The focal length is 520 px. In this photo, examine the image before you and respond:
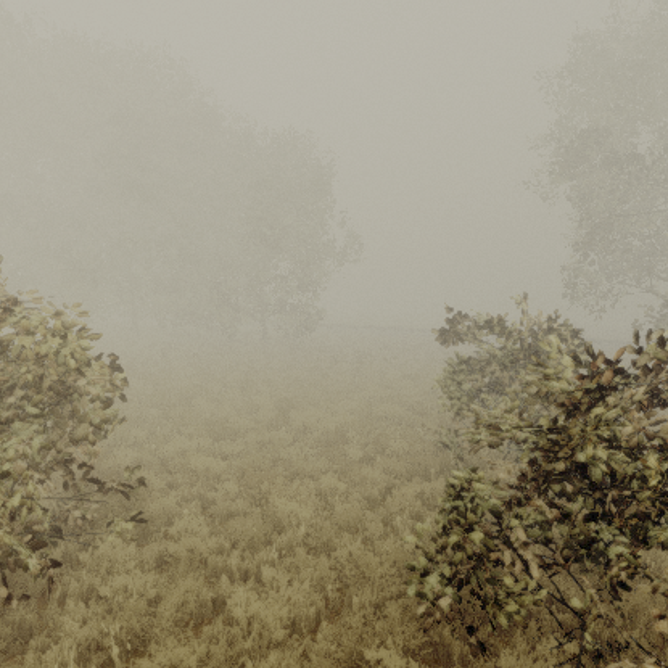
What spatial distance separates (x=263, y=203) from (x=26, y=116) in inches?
551

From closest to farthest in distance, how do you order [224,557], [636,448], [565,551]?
[565,551] → [636,448] → [224,557]

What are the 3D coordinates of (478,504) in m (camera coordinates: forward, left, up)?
(5.39, -1.47, -1.75)

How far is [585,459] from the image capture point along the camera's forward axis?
14.5 feet

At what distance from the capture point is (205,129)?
2785 cm

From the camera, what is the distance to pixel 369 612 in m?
5.84

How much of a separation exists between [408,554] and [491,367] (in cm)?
396

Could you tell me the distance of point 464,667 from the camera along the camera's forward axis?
216 inches

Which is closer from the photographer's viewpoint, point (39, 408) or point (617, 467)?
point (617, 467)

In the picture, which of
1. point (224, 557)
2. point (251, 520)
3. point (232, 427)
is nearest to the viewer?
point (224, 557)

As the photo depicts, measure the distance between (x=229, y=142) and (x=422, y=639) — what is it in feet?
104

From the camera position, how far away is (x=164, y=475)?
922 cm

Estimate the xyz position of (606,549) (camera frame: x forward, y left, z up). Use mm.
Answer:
(4209, -2145, -1708)

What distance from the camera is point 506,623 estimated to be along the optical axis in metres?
5.16

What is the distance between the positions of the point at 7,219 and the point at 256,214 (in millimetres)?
13503

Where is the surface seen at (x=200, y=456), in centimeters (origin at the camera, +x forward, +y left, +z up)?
(959, 252, -229)

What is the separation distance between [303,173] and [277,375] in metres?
12.6

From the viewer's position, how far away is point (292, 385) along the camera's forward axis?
18.0 meters

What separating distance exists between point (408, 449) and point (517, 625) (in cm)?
552

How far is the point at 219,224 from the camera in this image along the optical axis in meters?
31.0

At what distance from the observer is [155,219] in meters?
28.1

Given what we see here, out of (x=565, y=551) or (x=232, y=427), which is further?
(x=232, y=427)

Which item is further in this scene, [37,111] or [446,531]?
[37,111]
